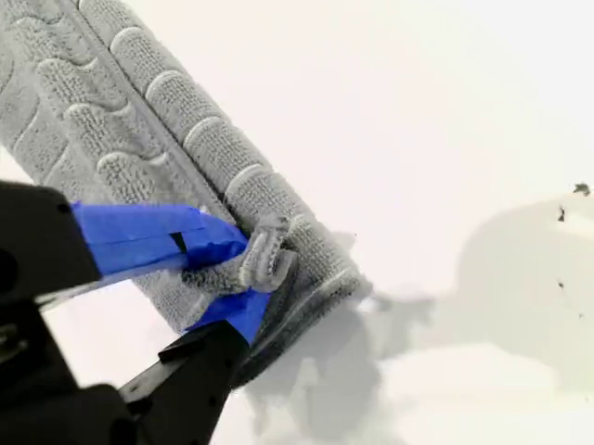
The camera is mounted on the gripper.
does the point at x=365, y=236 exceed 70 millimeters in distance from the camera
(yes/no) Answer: yes
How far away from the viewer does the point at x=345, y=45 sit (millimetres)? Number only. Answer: 124
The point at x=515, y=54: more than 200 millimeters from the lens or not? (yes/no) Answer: no
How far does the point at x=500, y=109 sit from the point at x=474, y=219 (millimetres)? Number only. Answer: 32
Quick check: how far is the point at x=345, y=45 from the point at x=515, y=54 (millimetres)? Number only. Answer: 46
